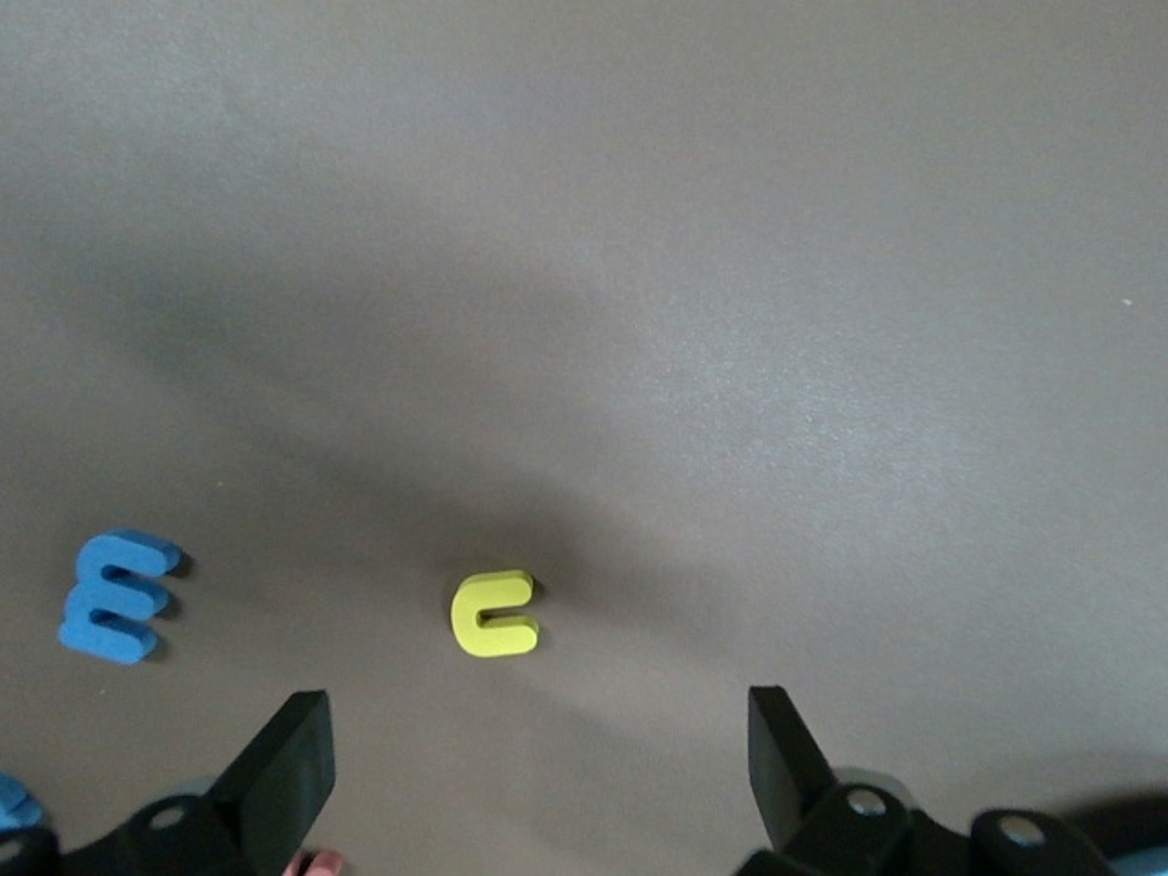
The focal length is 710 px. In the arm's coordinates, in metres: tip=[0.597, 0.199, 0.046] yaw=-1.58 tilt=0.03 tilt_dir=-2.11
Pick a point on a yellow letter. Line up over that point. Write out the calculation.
Yellow letter: at (495, 612)
Going straight down, the gripper lands at: (546, 617)
Error right in the picture ≈ -0.015 m
Error up in the picture ≈ 0.003 m
Picture right, in the arm's axes = (cos(yaw), sin(yaw)) = (cos(-1.58), sin(-1.58)) = (-0.009, -1.000)
Picture up, in the arm's axes = (-sin(yaw), cos(yaw)) = (1.000, -0.009)
Move = error right × picture right + error up × picture up = -0.015 × (-0.009, -1.000) + 0.003 × (1.000, -0.009) = (0.003, 0.015) m
Goal = tip + move = (0.597, 0.199) + (0.003, 0.015) = (0.600, 0.214) m
Distance to move = √(0.003² + 0.015²) = 0.015 m
Lined up before moving (within 0.02 m)? 0.015 < 0.02, so yes
